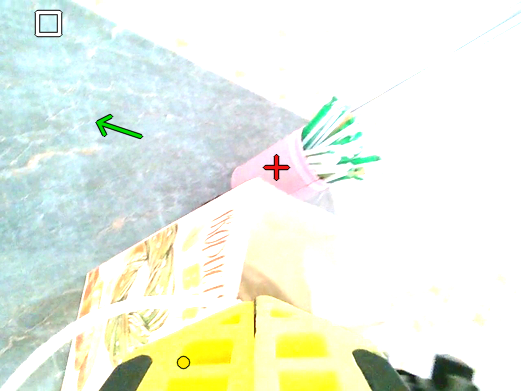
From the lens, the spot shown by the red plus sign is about 19.8in away.
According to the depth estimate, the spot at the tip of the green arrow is 16.8in from the camera.
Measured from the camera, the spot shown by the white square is 16.8in away.
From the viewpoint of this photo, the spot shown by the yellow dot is 2.5in away.
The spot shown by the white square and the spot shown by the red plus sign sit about 14.6in from each other.
